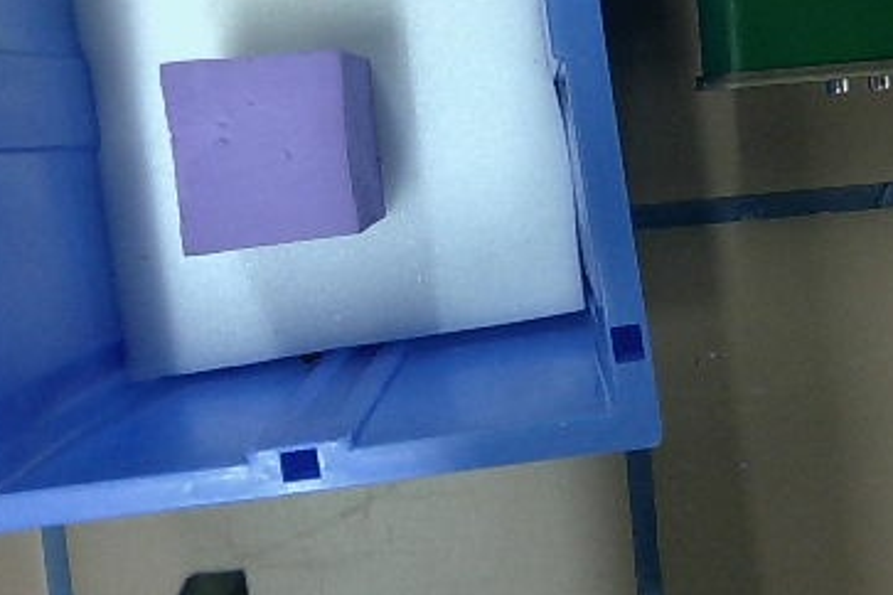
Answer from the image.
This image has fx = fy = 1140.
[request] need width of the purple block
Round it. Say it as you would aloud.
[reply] seven centimetres
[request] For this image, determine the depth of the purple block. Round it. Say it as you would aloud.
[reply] thirty-six centimetres
